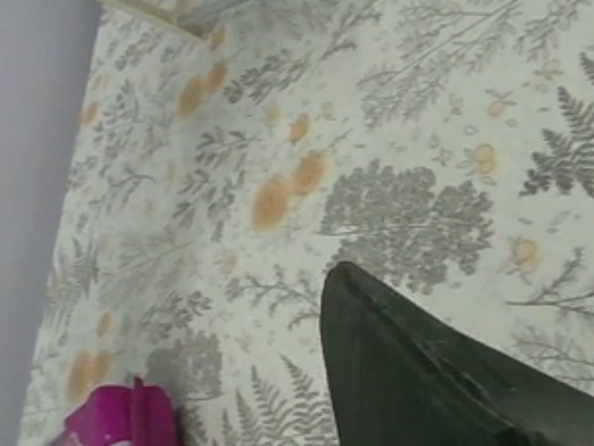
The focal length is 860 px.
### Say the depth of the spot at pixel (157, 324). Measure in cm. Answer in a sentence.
The z-distance from the camera to the spot at pixel (157, 324) is 66.0cm.

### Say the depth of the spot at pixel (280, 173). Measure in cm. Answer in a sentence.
The z-distance from the camera to the spot at pixel (280, 173) is 58.5cm.

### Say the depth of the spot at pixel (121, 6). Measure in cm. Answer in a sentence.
The z-distance from the camera to the spot at pixel (121, 6) is 69.4cm.

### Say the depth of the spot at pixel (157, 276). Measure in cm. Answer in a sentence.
The z-distance from the camera to the spot at pixel (157, 276) is 68.2cm.

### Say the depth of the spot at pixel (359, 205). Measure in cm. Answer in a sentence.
The z-distance from the camera to the spot at pixel (359, 205) is 51.3cm.

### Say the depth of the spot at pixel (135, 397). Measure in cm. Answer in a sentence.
The z-distance from the camera to the spot at pixel (135, 397) is 56.3cm.

